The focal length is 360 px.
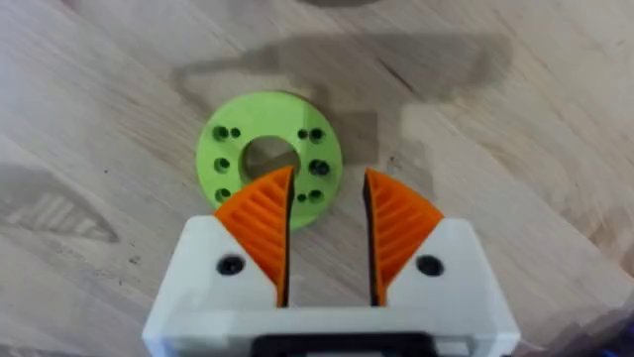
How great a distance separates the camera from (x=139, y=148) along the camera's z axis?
23.2cm

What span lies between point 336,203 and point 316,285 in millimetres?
63

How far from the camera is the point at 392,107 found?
235 millimetres

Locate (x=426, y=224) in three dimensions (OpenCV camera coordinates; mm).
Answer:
(48, 23, 165)

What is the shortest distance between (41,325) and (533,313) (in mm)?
365

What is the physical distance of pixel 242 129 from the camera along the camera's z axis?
0.21 m

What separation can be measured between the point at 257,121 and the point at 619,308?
0.31 meters

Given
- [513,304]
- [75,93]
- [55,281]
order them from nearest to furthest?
1. [75,93]
2. [55,281]
3. [513,304]

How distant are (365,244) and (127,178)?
6.52 inches

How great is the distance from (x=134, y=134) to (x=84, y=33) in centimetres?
6.4

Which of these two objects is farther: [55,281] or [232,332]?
[55,281]

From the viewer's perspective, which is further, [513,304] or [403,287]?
[513,304]

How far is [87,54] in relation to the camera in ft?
0.71

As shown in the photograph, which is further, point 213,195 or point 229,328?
point 213,195

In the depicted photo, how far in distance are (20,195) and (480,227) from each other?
1.022 feet

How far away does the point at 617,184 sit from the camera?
0.841 feet

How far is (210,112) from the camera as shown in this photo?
0.753 ft

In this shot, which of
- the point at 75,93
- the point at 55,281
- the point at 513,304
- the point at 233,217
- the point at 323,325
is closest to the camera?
the point at 323,325

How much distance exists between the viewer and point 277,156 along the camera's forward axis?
0.24m

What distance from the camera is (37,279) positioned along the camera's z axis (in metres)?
0.25

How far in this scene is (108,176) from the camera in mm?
236

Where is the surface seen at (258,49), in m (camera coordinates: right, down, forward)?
(-0.039, -0.076, 0.222)

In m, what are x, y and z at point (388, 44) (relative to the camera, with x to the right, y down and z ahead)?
(0.042, -0.081, 0.226)
